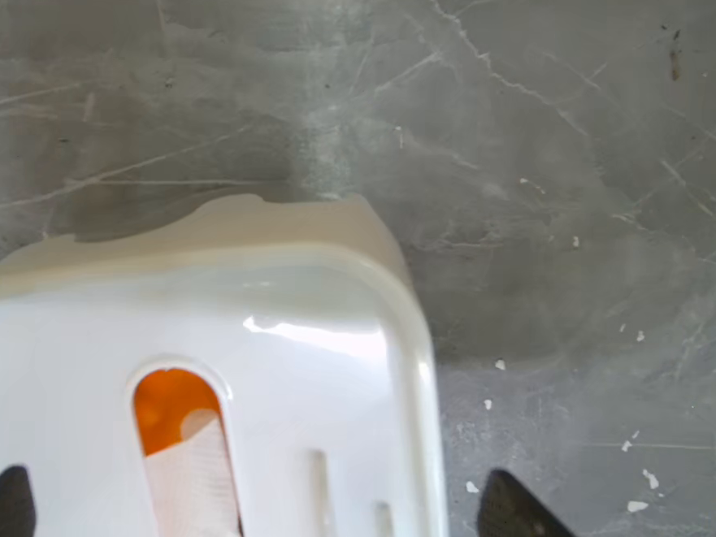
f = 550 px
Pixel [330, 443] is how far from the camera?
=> About 13.9 centimeters
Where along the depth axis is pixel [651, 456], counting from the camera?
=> About 29.9 centimeters
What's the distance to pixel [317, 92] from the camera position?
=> About 21.8 centimeters
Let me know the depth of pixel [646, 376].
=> About 28.7 centimeters
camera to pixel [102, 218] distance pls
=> About 20.8 centimeters
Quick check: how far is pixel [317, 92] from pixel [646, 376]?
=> About 19.3 centimeters
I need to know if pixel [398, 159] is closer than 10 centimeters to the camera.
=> Nope
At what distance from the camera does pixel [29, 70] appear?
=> About 18.7 centimeters
